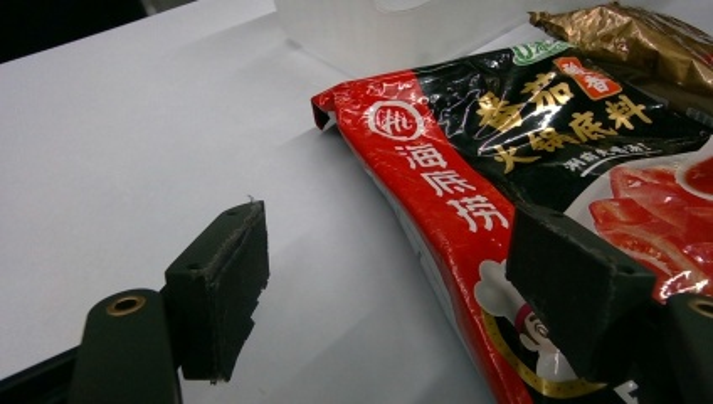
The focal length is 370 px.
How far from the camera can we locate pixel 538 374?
88mm

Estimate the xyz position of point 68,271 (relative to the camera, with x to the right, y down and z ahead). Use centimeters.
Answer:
(-12.4, 3.0, 15.6)

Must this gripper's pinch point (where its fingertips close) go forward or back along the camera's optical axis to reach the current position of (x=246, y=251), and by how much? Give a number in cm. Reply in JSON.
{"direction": "back", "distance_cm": 3.5}

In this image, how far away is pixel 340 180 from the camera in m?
0.183

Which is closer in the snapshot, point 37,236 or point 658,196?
point 658,196

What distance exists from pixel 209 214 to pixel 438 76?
5.13 inches

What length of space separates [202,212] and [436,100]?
4.92 inches

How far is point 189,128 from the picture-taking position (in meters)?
0.221

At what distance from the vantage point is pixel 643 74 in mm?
180

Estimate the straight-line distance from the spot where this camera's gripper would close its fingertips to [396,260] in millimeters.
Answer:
40

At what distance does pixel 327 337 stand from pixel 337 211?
59mm

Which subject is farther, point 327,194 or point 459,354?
point 327,194

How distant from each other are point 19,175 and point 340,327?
203 mm

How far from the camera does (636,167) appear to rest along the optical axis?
135 mm

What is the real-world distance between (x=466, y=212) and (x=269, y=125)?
139 mm

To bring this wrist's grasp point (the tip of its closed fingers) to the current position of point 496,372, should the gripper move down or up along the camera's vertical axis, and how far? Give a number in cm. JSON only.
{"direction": "down", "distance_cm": 3.6}

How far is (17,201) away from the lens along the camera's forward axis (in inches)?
7.36

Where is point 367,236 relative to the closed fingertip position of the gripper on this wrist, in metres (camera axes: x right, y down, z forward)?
(-0.005, 0.007, 0.046)

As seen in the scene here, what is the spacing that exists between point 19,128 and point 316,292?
0.771 ft

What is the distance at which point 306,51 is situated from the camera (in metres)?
0.272

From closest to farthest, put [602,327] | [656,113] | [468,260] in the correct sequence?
[602,327] → [468,260] → [656,113]

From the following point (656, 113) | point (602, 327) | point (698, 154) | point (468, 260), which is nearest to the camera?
point (602, 327)

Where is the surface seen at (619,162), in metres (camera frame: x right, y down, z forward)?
(0.101, -0.015, 0.139)

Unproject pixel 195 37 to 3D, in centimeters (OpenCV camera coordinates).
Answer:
(-13.6, -13.9, 30.8)

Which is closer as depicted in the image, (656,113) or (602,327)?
(602,327)

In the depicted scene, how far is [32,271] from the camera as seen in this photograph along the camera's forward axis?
15.7cm

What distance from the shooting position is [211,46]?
0.967ft
